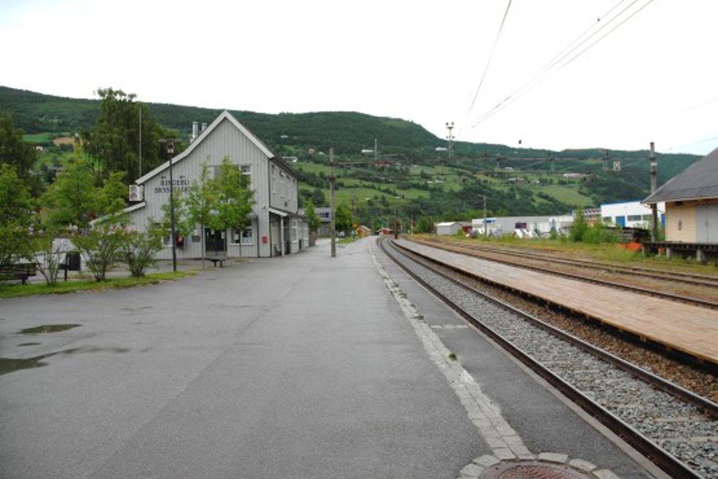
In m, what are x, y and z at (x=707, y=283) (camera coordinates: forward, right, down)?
(15.83, 9.66, 1.21)

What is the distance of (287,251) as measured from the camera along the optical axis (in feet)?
139

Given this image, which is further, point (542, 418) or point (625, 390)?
point (625, 390)

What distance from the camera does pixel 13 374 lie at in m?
7.27

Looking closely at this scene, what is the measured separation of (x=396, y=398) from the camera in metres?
5.86

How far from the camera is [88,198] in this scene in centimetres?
1881

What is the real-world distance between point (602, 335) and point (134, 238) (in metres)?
16.6

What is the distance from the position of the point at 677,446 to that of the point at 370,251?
43.0 m

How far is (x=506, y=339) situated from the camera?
8.96 metres

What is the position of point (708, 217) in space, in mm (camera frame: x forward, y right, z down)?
(27594, 16905, -1064)

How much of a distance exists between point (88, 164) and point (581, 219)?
39.7 m

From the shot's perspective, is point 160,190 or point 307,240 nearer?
point 160,190

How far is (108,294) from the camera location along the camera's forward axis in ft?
55.4

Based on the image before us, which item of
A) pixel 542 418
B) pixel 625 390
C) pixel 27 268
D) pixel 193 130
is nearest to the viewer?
pixel 542 418

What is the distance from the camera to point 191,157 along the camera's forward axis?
1517 inches

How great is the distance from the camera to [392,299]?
14.7 meters

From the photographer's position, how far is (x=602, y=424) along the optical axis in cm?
509

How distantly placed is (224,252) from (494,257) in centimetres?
1691

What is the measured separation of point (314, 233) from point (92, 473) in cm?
6794

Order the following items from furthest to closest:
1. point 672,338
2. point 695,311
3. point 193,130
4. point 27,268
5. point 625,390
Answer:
point 193,130
point 27,268
point 695,311
point 672,338
point 625,390

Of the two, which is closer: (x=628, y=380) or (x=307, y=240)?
(x=628, y=380)

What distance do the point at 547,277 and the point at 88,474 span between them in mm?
16027

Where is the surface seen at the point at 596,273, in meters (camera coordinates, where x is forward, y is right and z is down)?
(19.88, 8.28, 1.17)
